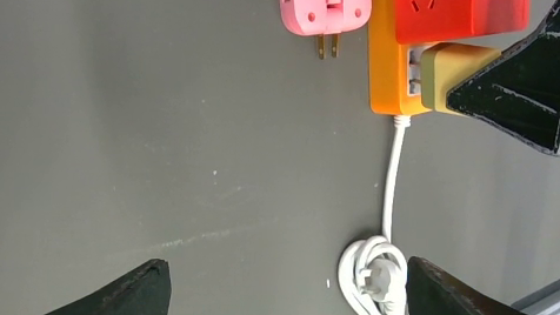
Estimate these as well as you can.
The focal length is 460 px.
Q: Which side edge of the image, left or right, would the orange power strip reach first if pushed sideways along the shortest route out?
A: right
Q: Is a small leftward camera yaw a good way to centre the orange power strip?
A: no
